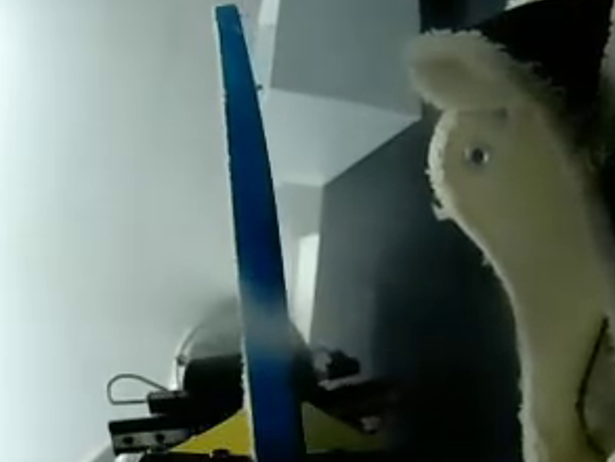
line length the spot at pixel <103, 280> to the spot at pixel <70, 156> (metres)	0.45
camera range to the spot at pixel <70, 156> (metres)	1.37
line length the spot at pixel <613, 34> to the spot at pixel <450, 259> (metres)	0.25
